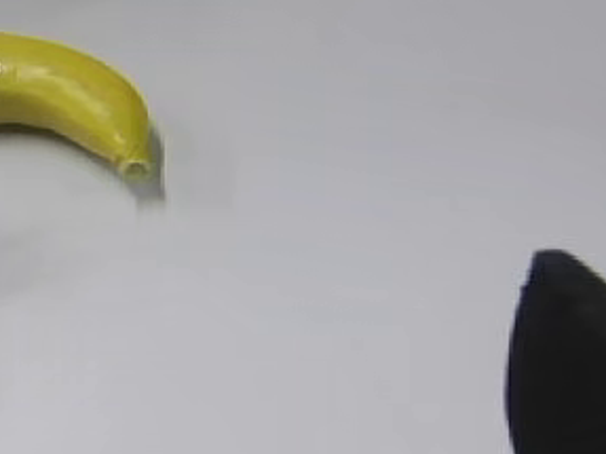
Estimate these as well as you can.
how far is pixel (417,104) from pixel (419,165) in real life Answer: about 3.3 cm
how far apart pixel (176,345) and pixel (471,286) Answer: about 11.2 cm
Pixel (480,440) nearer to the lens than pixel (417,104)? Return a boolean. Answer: true
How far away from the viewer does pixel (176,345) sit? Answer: about 38.2 cm
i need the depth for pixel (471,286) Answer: about 39.4 cm
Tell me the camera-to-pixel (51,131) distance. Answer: about 42.4 cm
